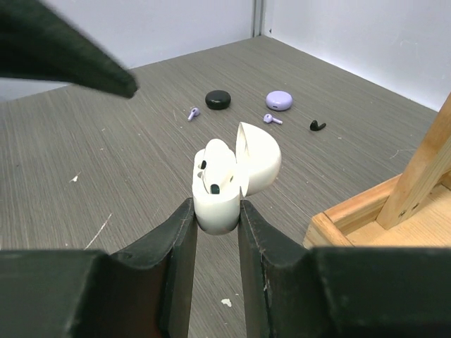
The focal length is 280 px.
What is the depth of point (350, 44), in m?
0.627
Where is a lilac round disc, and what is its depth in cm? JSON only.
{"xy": [279, 101], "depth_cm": 50.2}
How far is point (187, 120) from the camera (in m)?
0.498
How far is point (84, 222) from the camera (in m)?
0.342
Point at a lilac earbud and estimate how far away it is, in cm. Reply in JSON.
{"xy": [268, 119], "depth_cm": 47.9}
